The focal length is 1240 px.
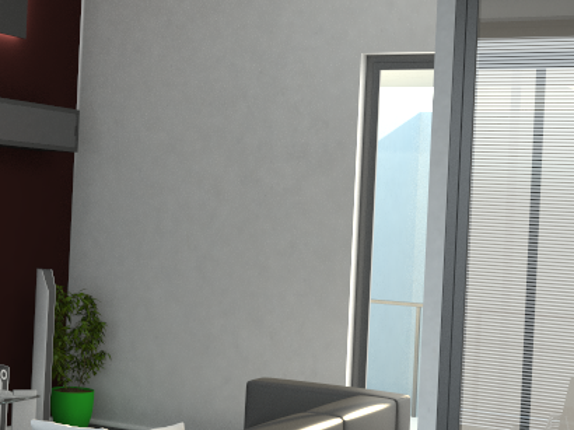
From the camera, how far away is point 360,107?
8299mm

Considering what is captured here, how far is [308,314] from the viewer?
27.6 ft

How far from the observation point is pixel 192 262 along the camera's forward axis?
8780mm

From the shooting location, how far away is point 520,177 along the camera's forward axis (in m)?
3.21

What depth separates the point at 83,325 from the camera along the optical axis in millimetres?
8576

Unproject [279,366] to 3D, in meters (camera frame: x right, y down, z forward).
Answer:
(-0.06, 1.03, 8.48)

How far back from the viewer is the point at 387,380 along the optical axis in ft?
27.1

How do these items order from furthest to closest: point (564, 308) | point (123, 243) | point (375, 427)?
point (123, 243) > point (375, 427) > point (564, 308)

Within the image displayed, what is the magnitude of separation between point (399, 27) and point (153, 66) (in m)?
1.87

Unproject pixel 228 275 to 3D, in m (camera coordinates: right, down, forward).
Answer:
(-0.41, 0.42, 8.65)

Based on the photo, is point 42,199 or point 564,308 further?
point 42,199

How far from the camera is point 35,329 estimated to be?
8246 millimetres

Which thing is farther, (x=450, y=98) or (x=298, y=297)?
(x=298, y=297)

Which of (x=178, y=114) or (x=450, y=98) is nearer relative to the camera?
(x=450, y=98)

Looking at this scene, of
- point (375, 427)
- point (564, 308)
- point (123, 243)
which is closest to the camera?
point (564, 308)

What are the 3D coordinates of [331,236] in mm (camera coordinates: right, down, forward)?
(289, 140, 8346)

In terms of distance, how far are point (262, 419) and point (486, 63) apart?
4165 millimetres

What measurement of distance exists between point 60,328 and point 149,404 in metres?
0.86

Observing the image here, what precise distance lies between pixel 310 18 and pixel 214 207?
4.81ft

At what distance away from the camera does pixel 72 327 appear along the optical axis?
9198 millimetres

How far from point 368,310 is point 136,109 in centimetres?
225

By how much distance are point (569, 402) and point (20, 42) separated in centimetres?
619

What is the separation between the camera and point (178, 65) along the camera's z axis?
8846 mm
